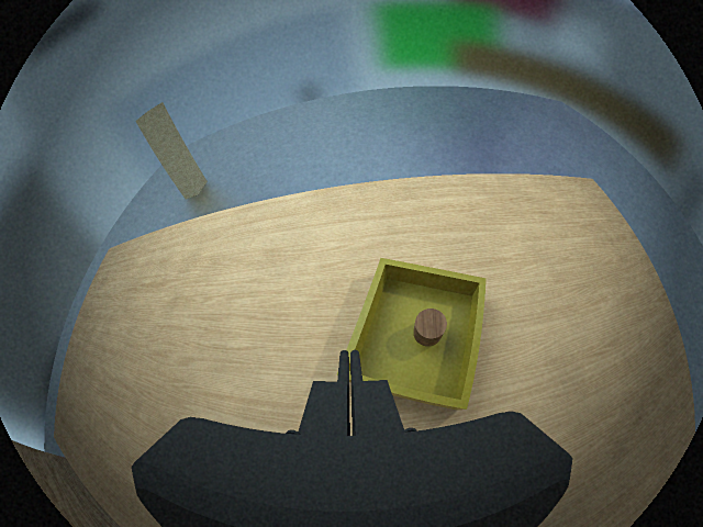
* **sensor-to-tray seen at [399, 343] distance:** 9.9in
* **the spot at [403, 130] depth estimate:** 86.2in
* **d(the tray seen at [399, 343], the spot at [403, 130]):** 98.0in
